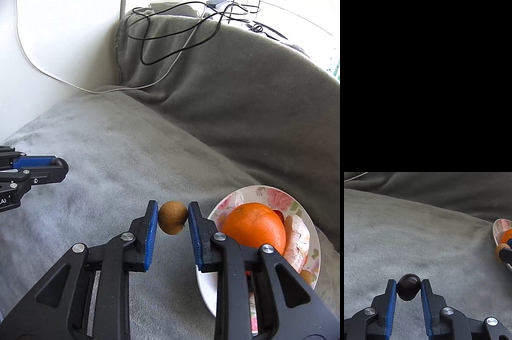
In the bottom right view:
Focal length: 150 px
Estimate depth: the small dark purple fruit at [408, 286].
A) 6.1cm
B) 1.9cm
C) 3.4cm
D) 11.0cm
D
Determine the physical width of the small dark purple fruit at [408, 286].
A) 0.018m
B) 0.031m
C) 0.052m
A
